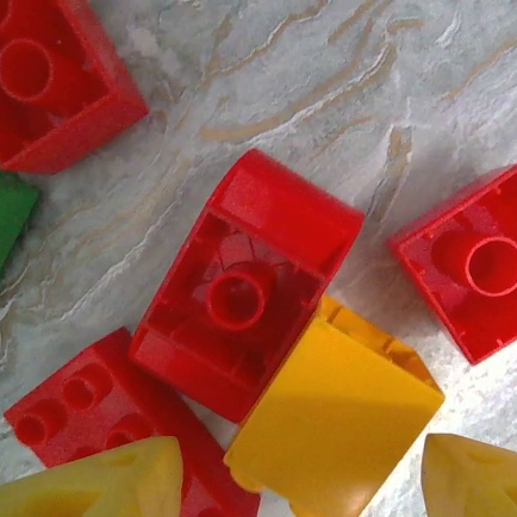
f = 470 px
1. Which direction, left or right as seen in the image, should the yellow lego @ (352, 398) be nudged to get it closer to the long red lego @ (42, 82)?
(A) right
(B) left
B
2. Leave the leftmost of the two items and take the other. Which one gets taken, the yellow lego @ (352, 398) or the long red lego @ (42, 82)?
(A) the yellow lego
(B) the long red lego
A
3. Sweeping your gaze up the frame from its lower edge, which would you notice first, the long red lego @ (42, 82) or the yellow lego @ (352, 398)?
(A) the yellow lego
(B) the long red lego
A
